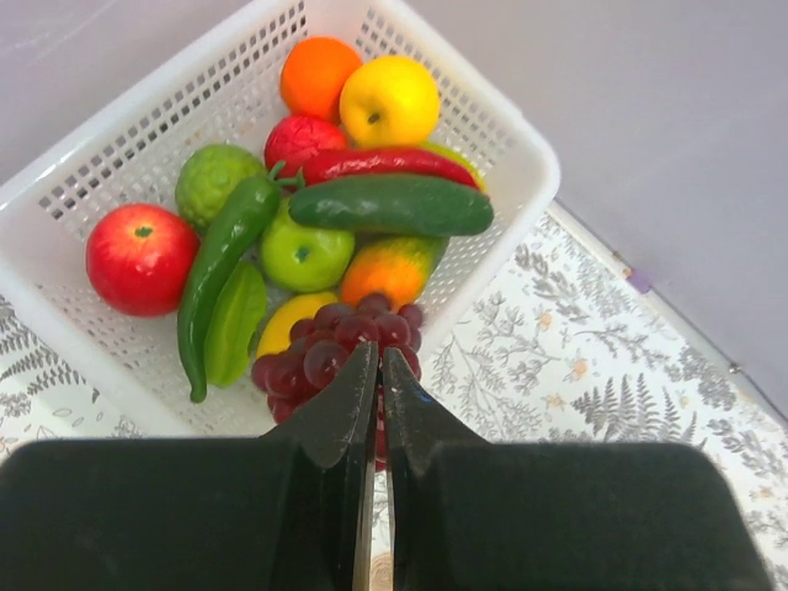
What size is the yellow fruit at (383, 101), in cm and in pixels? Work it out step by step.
Actual size ≈ 7.8 cm
Opposite edges: (340, 101), (438, 101)
Size in the image = 438 - 340 = 98 px
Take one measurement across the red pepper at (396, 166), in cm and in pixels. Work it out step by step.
Actual size ≈ 12.9 cm
Opposite edges: (303, 165), (464, 167)
Size in the image = √((464 - 303)² + (167 - 165)²) = 161 px
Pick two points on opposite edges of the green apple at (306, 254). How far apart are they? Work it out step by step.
Actual size ≈ 6.5 cm
Opposite edges: (263, 232), (342, 273)
Size in the image = √((342 - 263)² + (273 - 232)²) = 89 px
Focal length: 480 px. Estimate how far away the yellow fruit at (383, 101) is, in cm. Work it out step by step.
Depth = focal length × actual size / size in the image = 480 × 7.8 / 98 = 38.2 cm
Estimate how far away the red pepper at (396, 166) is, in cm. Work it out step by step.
Depth = focal length × actual size / size in the image = 480 × 12.9 / 161 = 38.5 cm
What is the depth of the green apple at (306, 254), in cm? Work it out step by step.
Depth = focal length × actual size / size in the image = 480 × 6.5 / 89 = 35.1 cm
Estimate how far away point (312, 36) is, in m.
0.408
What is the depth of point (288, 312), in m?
0.356
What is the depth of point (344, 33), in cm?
41.1
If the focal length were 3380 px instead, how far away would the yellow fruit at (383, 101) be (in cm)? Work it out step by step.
Depth = focal length × actual size / size in the image = 3380 × 7.8 / 98 = 269.0 cm
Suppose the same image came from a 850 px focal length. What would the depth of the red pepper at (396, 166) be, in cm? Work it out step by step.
Depth = focal length × actual size / size in the image = 850 × 12.9 / 161 = 68.1 cm
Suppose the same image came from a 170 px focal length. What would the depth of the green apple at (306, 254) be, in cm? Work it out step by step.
Depth = focal length × actual size / size in the image = 170 × 6.5 / 89 = 12.4 cm
